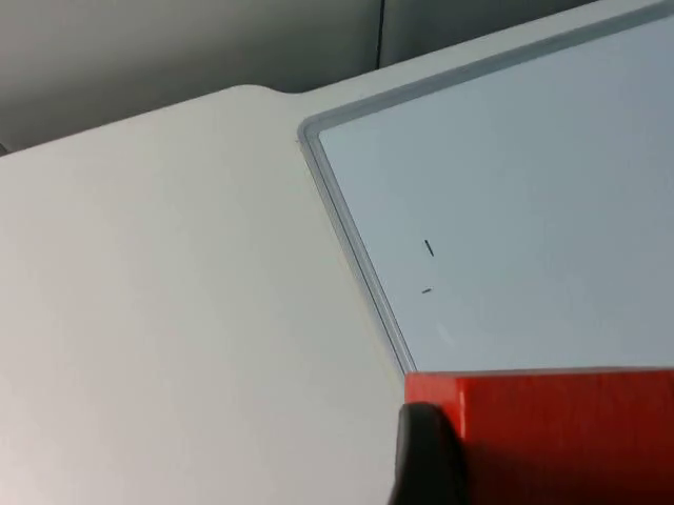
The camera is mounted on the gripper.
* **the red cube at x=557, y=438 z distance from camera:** 109 mm
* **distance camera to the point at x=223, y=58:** 627 mm
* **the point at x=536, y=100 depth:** 590 mm
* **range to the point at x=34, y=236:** 552 mm
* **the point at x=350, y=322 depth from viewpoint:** 522 mm
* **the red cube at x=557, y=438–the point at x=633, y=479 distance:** 14 mm
